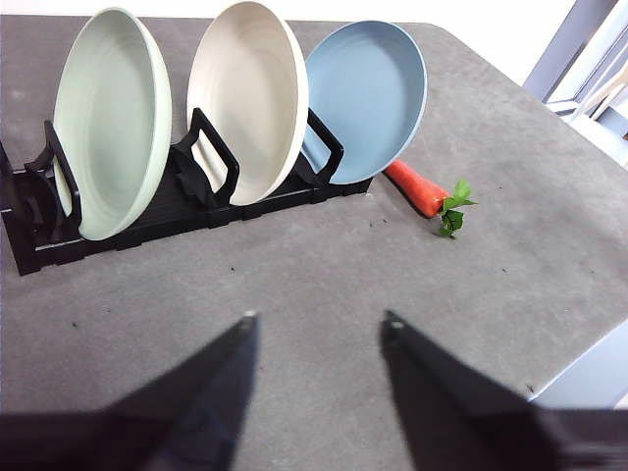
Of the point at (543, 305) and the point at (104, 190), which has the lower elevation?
the point at (543, 305)
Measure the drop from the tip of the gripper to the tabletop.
10.0 in
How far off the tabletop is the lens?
14.4 in
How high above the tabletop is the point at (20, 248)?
1.0 in
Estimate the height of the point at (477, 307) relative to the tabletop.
0.0 in
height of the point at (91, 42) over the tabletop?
5.2 in
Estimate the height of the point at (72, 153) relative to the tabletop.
1.9 in
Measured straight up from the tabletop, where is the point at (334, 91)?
3.4 in
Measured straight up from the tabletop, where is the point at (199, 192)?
0.7 in
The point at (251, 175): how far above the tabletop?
2.0 in
